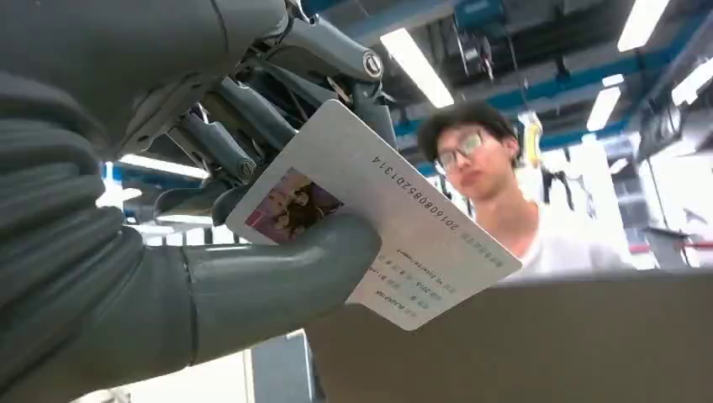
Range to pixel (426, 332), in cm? around 23.3 centimetres
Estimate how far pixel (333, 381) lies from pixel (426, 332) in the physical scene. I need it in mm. around 83 millimetres
